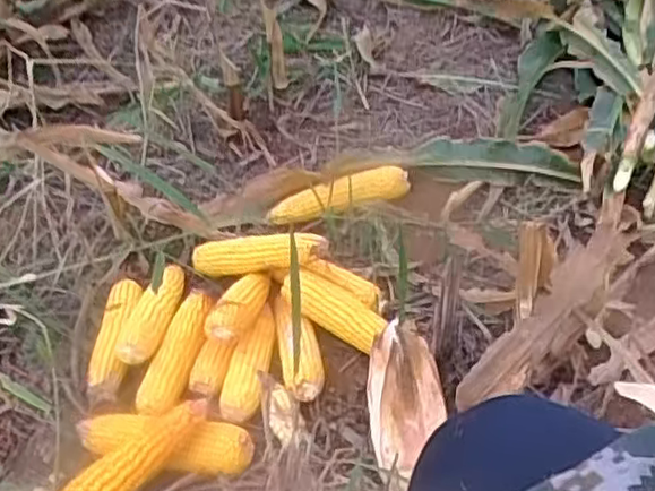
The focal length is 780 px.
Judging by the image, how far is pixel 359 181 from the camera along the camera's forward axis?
125.1cm

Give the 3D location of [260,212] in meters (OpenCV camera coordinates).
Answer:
(-0.111, -0.056, 1.301)

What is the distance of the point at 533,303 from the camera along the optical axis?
2.778 ft

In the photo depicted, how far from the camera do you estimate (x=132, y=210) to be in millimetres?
1182

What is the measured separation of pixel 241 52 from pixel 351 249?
819 millimetres

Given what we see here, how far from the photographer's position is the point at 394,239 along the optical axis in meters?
1.20

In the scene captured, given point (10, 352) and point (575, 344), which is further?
point (10, 352)

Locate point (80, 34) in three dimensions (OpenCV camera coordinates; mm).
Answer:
(-590, -505, 1875)

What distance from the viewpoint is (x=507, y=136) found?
130.4 cm

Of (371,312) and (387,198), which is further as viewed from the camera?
(387,198)

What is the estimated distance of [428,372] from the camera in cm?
86.5

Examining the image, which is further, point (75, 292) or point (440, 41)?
point (440, 41)

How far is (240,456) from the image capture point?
928mm

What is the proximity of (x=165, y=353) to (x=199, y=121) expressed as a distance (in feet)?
1.91

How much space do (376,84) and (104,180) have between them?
0.69 meters

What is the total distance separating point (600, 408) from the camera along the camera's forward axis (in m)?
0.94

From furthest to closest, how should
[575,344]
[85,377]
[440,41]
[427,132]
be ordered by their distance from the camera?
[440,41]
[427,132]
[85,377]
[575,344]

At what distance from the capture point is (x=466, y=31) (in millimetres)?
1777

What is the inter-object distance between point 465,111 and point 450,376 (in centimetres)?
61.7

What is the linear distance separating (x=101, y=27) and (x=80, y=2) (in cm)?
8.1

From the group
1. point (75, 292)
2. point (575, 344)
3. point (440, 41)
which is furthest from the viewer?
point (440, 41)

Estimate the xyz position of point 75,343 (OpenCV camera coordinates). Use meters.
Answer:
(-0.363, 0.141, 1.126)

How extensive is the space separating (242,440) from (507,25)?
3.938 ft
